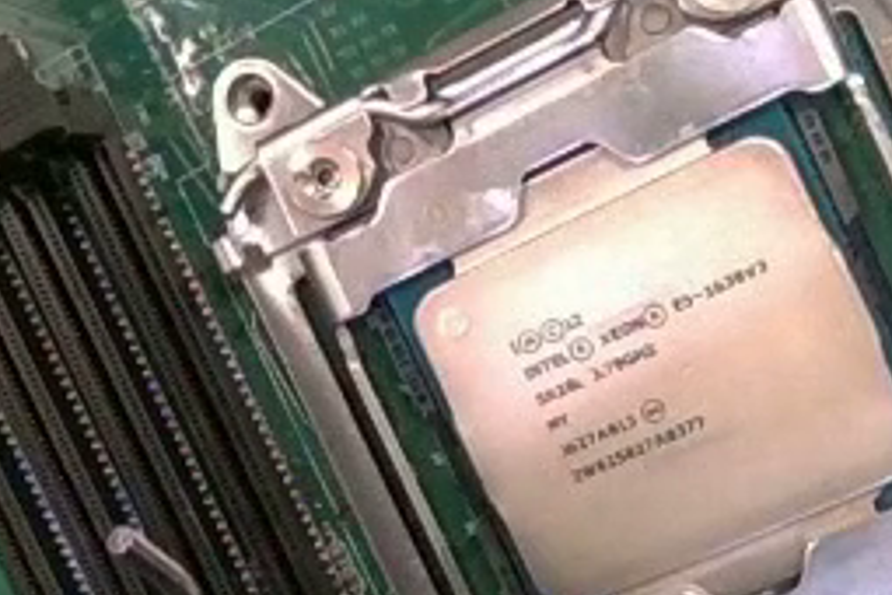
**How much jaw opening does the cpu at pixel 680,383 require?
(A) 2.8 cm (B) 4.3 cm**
(B)

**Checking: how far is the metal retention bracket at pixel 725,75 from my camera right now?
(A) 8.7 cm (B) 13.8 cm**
(B)

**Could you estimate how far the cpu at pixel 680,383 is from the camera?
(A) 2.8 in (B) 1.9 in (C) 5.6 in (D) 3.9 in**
(C)

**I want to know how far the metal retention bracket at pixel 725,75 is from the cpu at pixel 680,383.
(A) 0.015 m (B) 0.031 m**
(B)

